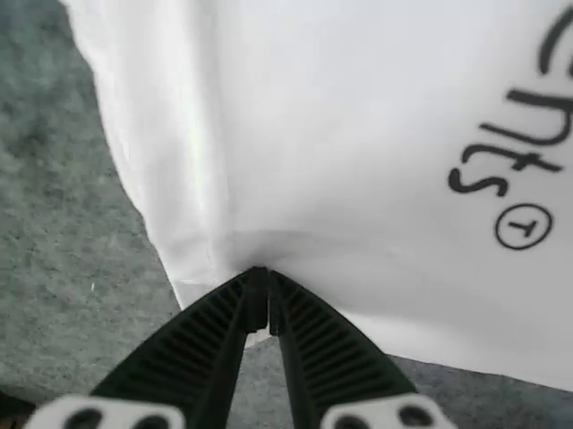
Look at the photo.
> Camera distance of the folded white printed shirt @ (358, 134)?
9.7 cm
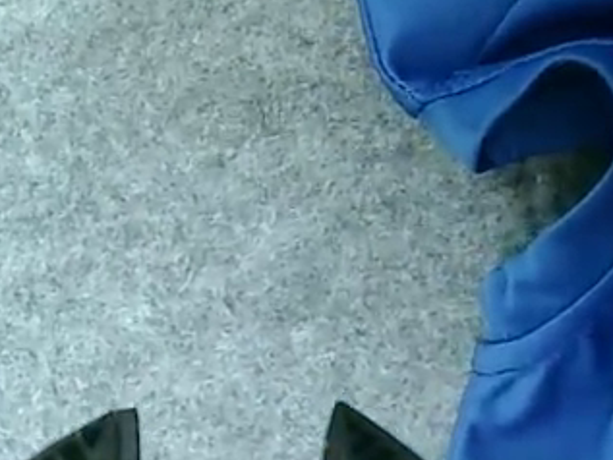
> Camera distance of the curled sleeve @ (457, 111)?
21.5 cm
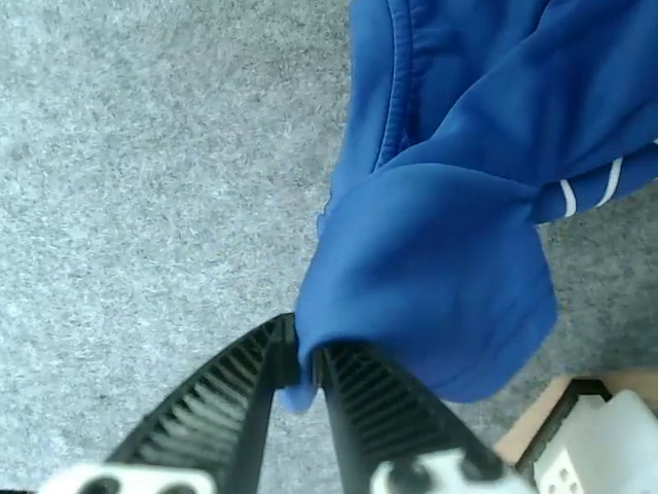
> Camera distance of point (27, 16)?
25.1 cm
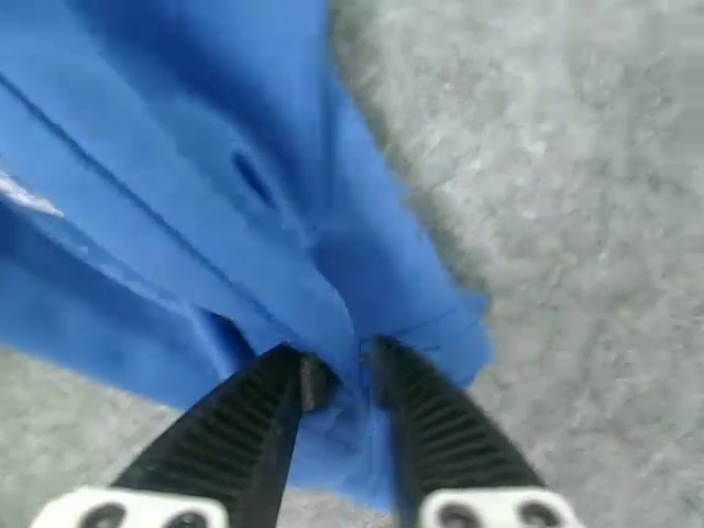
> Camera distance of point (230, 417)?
9.7 cm
